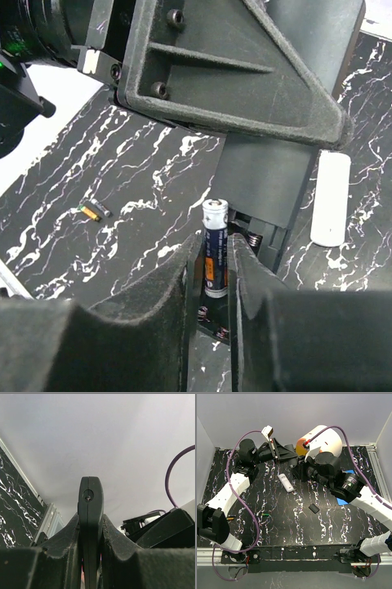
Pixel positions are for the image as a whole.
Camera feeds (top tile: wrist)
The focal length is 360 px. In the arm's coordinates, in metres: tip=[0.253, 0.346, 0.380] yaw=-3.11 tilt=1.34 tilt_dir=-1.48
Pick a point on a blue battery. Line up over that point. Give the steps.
Blue battery: at (215, 215)
Going straight down, the gripper lands at: (212, 241)
Error right in the image ≈ 0.006 m
Error up in the image ≈ 0.003 m
Image right, in the arm's axes = (cos(yaw), sin(yaw)) = (cos(-3.11), sin(-3.11)) = (-1.000, -0.032)
Image up, in the arm's axes = (-sin(yaw), cos(yaw)) = (0.032, -1.000)
Move = error right × image right + error up × image up = 0.006 × (-1.000, -0.032) + 0.003 × (0.032, -1.000) = (-0.006, -0.003) m
Target = tip + move = (0.253, 0.346) + (-0.006, -0.003) = (0.247, 0.343) m
Distance to move = √((-0.006)² + (-0.003)²) = 0.007 m
Lined up before moving (within 0.02 m)? 0.007 < 0.02, so yes
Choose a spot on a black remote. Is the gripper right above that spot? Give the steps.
Black remote: at (277, 184)
Going straight down, the gripper lands at: (212, 241)
Error right in the image ≈ 0.030 m
Error up in the image ≈ 0.015 m
Image right, in the arm's axes = (cos(yaw), sin(yaw)) = (cos(-3.11), sin(-3.11)) = (-1.000, -0.032)
Image up, in the arm's axes = (-sin(yaw), cos(yaw)) = (0.032, -1.000)
Move = error right × image right + error up × image up = 0.030 × (-1.000, -0.032) + 0.015 × (0.032, -1.000) = (-0.030, -0.016) m
Target = tip + move = (0.253, 0.346) + (-0.030, -0.016) = (0.223, 0.330) m
Distance to move = √((-0.030)² + (-0.016)²) = 0.034 m
Lined up (within 0.02 m)? 0.034 ≥ 0.02, so no
